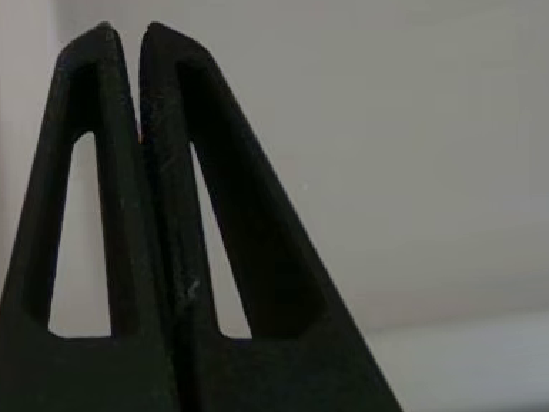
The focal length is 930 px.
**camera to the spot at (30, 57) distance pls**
Roughly 15.8 centimeters from the viewpoint.

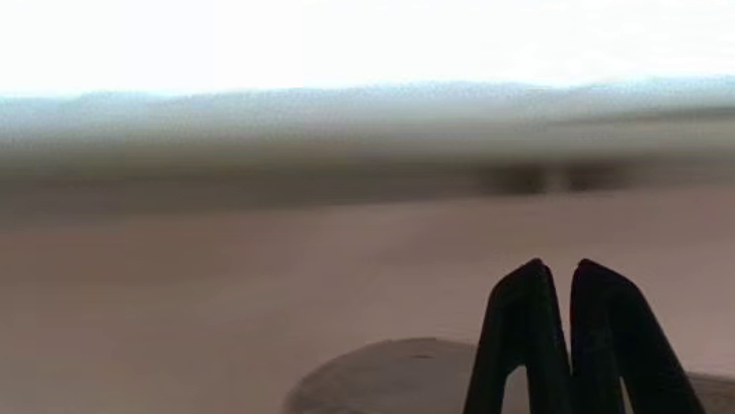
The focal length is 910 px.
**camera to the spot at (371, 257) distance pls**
Roughly 29.0 centimeters from the viewpoint.

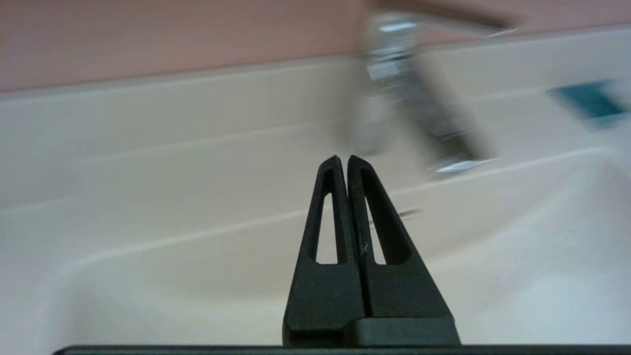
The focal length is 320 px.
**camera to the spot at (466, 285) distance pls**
Roughly 39.5 centimeters from the viewpoint.

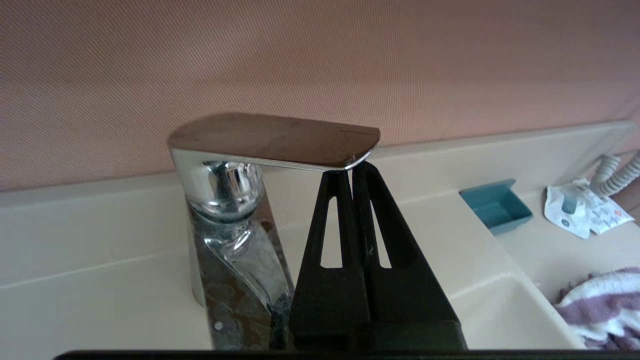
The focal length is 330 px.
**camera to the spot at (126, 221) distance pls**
Roughly 26.4 centimeters from the viewpoint.

